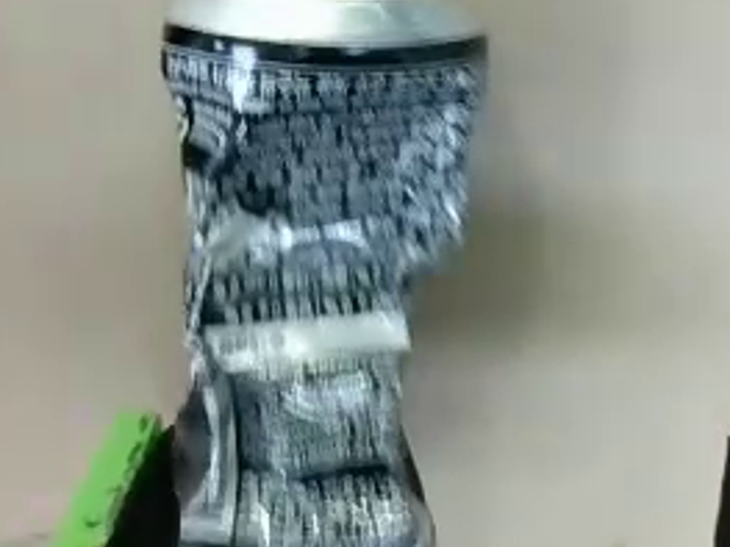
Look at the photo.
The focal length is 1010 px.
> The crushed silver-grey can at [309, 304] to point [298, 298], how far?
0.2 centimeters
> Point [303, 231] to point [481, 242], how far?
5.6 centimeters
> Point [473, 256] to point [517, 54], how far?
4.0 centimeters
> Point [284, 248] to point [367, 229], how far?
1.3 centimeters
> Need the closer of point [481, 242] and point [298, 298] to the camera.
point [298, 298]
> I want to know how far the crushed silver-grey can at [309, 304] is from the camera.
15.3 centimeters
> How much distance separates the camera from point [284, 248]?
14.8 centimeters
